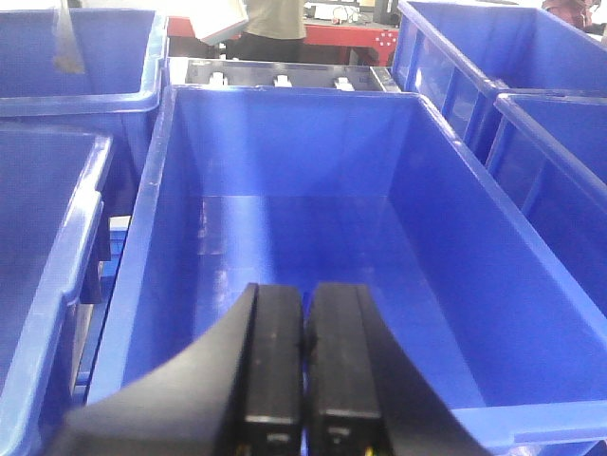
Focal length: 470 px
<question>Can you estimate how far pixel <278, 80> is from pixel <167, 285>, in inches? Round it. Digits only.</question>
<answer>29</answer>
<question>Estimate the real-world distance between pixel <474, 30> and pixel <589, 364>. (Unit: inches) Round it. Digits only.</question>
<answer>37</answer>
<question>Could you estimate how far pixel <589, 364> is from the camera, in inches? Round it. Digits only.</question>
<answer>13</answer>
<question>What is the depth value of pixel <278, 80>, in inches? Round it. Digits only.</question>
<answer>42</answer>
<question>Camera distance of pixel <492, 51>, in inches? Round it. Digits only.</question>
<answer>44</answer>
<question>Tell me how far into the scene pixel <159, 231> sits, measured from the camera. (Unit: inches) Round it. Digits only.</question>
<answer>16</answer>
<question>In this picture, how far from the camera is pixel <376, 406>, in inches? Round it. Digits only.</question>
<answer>3</answer>
